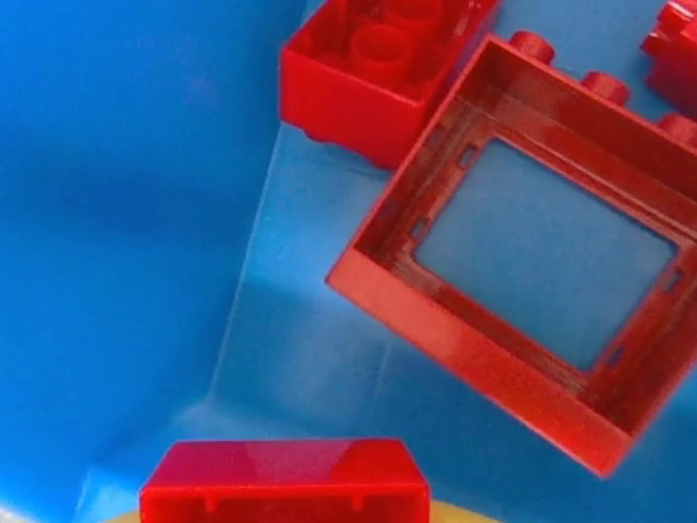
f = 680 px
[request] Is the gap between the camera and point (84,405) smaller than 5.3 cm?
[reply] No
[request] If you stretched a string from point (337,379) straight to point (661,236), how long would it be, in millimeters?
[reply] Measured point to point, point (337,379) and point (661,236) are 79 mm apart.
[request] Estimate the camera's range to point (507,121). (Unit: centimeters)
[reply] The range from the camera to point (507,121) is 15 cm.
